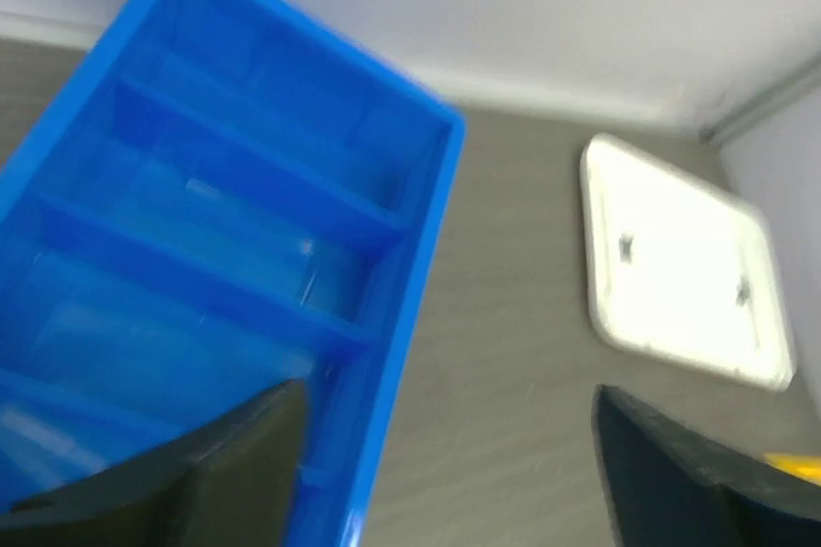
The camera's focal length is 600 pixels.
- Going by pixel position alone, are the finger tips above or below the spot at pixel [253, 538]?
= above
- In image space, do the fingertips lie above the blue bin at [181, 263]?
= no
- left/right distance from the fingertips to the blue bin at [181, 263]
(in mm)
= 138 to the left
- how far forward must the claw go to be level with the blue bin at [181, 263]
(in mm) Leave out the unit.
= 135
